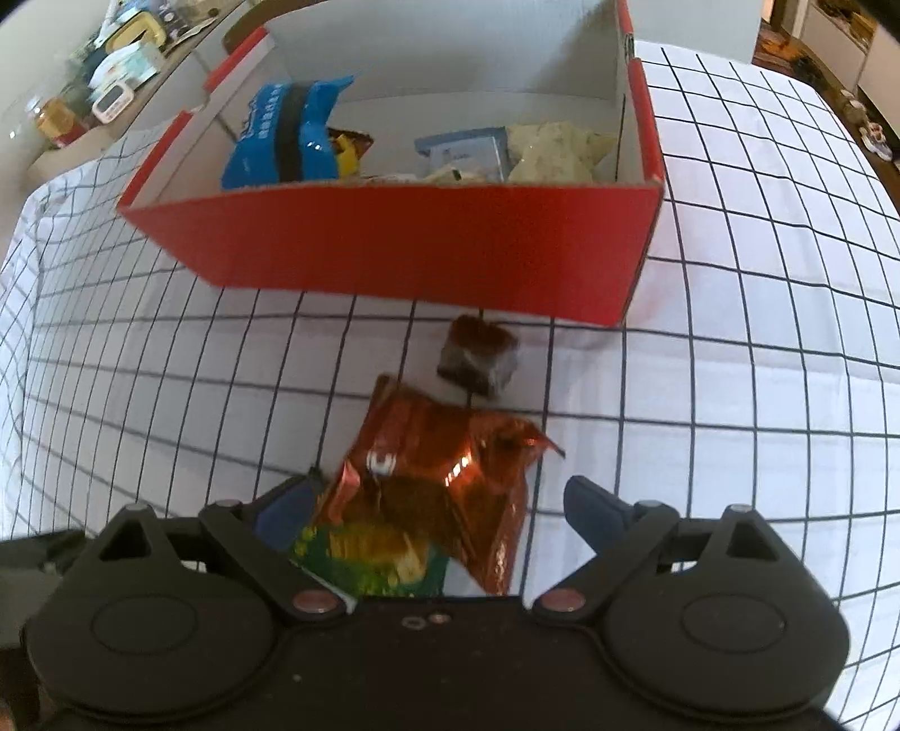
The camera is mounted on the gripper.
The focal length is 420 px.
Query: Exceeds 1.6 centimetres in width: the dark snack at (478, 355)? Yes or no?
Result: yes
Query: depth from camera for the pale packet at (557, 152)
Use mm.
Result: ~193 millimetres
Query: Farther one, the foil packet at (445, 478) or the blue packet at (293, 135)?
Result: the blue packet
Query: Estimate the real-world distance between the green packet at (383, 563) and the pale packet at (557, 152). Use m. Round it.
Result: ~0.22 metres
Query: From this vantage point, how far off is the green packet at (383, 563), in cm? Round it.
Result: ~18 centimetres
